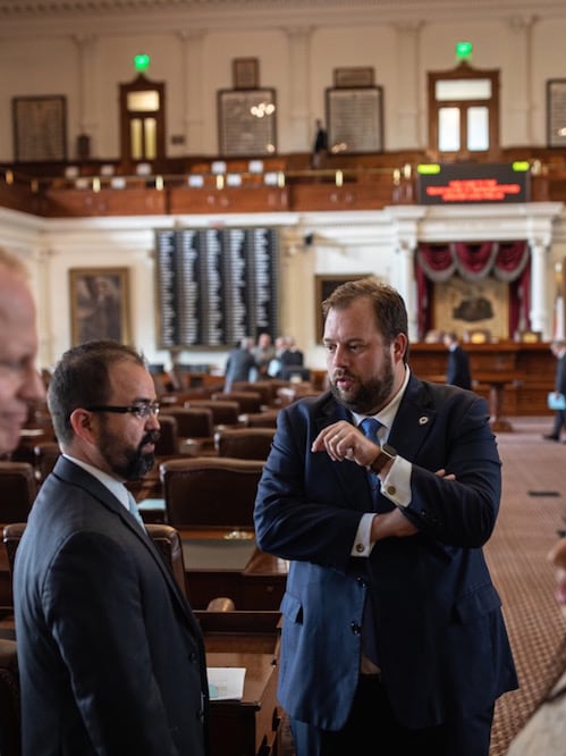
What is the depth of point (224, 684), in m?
2.534
